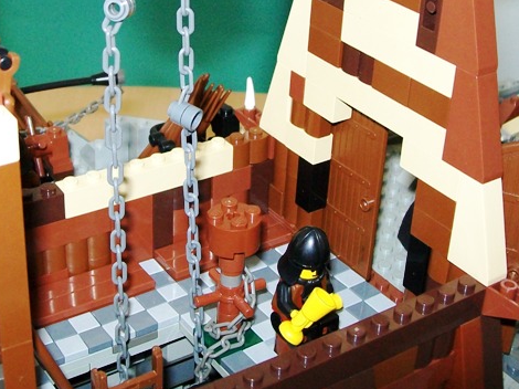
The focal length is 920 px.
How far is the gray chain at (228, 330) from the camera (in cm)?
28.0
